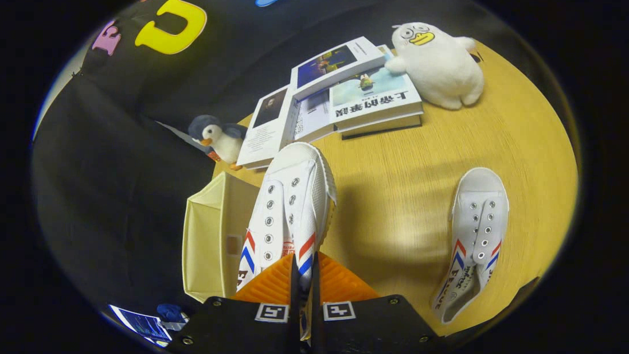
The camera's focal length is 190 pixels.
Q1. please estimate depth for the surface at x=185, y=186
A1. It's 0.940 meters away.

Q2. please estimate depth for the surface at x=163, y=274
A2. It's 0.651 meters away.

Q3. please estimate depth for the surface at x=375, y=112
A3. It's 0.293 meters away.

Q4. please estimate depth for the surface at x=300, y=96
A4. It's 0.413 meters away.

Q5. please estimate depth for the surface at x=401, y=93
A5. It's 0.270 meters away.

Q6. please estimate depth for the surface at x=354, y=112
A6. It's 0.315 meters away.

